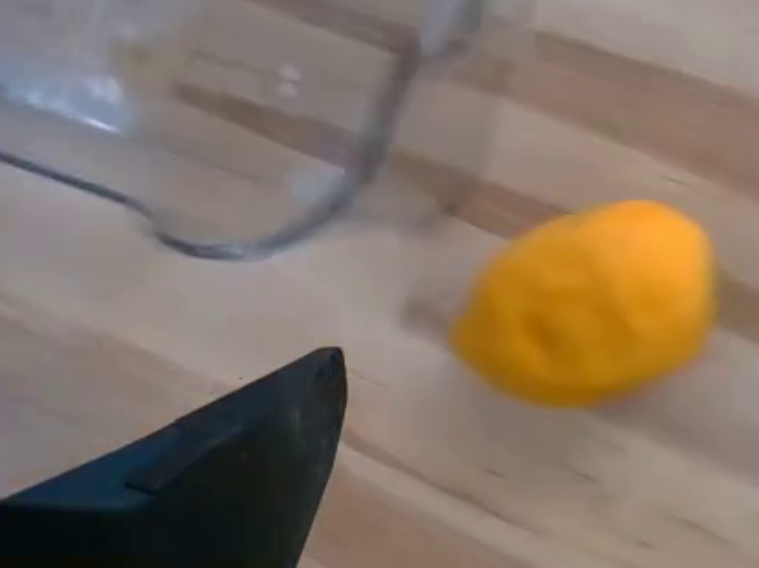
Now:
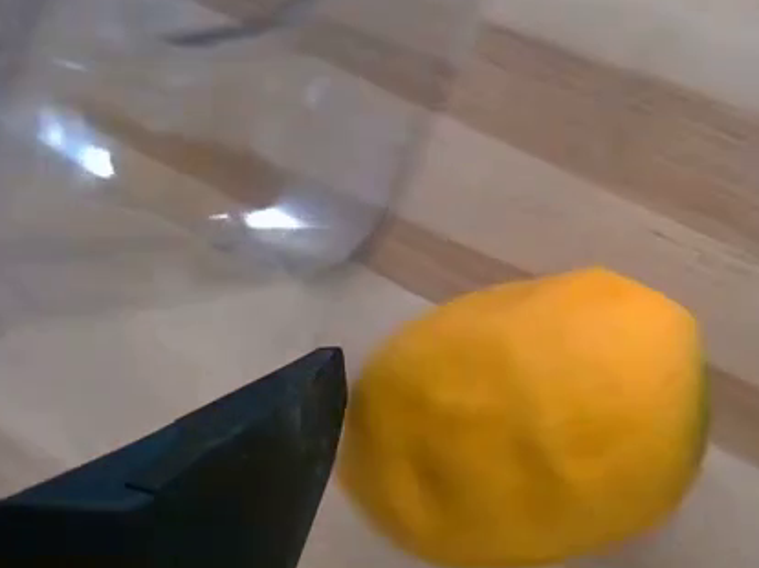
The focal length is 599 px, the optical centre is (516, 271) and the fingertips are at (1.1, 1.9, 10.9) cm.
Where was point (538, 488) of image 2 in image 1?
[613, 335]
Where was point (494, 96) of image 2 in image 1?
[541, 82]
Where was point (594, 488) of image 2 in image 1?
[651, 335]
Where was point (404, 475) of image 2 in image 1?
[522, 339]
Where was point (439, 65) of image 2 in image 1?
[501, 63]
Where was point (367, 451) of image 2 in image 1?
[493, 327]
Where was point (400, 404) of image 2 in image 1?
[516, 293]
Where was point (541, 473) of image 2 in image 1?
[616, 326]
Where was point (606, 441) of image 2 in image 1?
[657, 305]
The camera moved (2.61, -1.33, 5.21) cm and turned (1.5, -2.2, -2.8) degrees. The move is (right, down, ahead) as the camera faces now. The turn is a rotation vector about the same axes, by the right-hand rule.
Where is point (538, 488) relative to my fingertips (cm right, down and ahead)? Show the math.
Match in image 1: (613, 335)
Lens distortion: small
With the camera's turn undone = (613, 335) rotated by (-1.5, 2.2, 2.8) degrees = (633, 357)
Parallax in y = 357 − 488 = -131 px
Pixels from centre = 357 − 271 = 86 px
Depth = (focal length × move down − pixels from centre × move ahead) ÷ parallax = (599 × (-1.33) − 86 × 5.21) ÷ (-131) = (-796.67 − 448.06) ÷ (-131) = -1244.73 ÷ (-131) = 9.5 cm
Right of the camera = (x − centre x) × depth ÷ focal length = (538 − 516) × 9.5 ÷ 599 = 0.3 cm
Down from the camera = (y − centre y) × depth ÷ focal length = (488 − 271) × 9.5 ÷ 599 = 3.4 cm
From the fingertips = (right, down, depth) − fingertips = (0.3, 3.4, 9.5) − (1.1, 1.9, 10.9) = (-0.8, 1.5, -1.4) cm
Would closing now pinch that exact spot? yes
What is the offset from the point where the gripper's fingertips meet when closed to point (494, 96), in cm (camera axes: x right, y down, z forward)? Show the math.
Match in image 1: (541, 82)
Lens distortion: small
With the camera's turn undone = (541, 82) rotated by (-1.5, 2.2, 2.8) degrees = (573, 101)
Parallax in x = 573 − 494 = 79 px
Pixels from centre = 573 − 516 = 57 px
Depth = (focal length × move right − pixels from centre × move ahead) ÷ parallax = (599 × 2.61 − 57 × 5.21) ÷ 79 = (1563.39 − 296.97) ÷ 79 = 1266.42 ÷ 79 = 16.0 cm
Right of the camera = (x − centre x) × depth ÷ focal length = (494 − 516) × 16.0 ÷ 599 = -0.6 cm
Down from the camera = (y − centre y) × depth ÷ focal length = (96 − 271) × 16.0 ÷ 599 = -4.7 cm
From the fingertips = (right, down, depth) − fingertips = (-0.6, -4.7, 16.0) − (1.1, 1.9, 10.9) = (-1.7, -6.6, 5.1) cm
Would closing now pinch that exact spot? no
